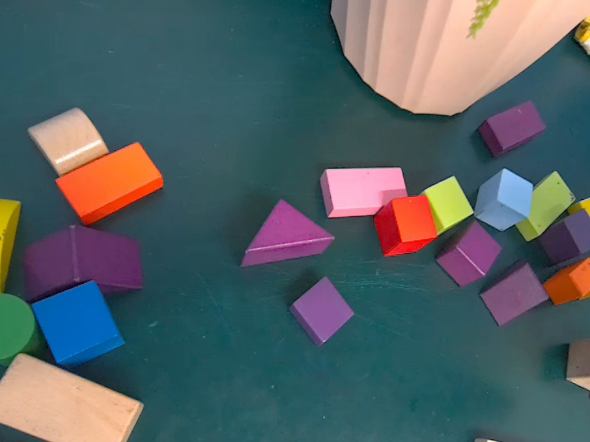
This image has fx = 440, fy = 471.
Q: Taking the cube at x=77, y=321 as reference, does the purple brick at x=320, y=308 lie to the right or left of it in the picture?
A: Right
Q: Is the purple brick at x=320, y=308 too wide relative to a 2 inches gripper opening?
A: No
